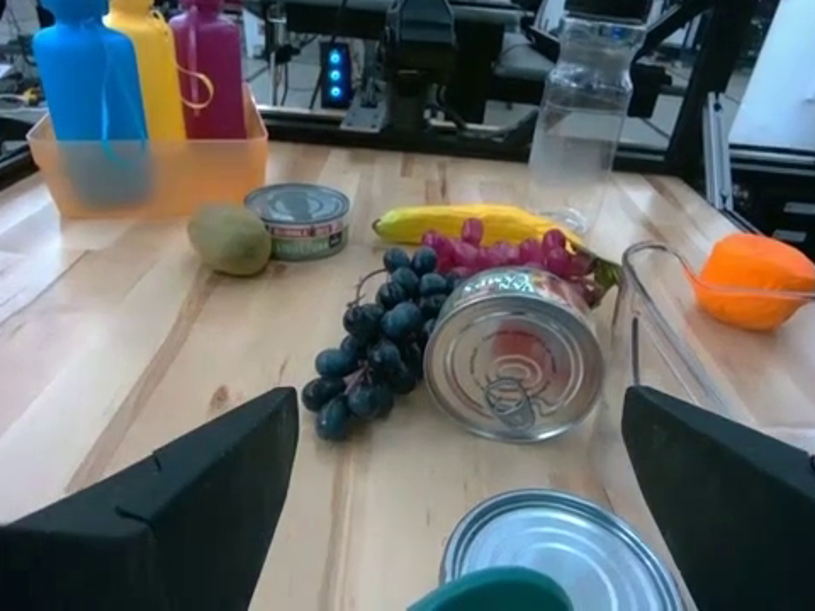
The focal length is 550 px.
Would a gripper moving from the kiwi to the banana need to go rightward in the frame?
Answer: Yes.
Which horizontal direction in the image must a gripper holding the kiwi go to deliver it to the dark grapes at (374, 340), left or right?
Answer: Right.
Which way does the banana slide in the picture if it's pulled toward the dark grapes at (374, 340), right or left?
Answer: Left.
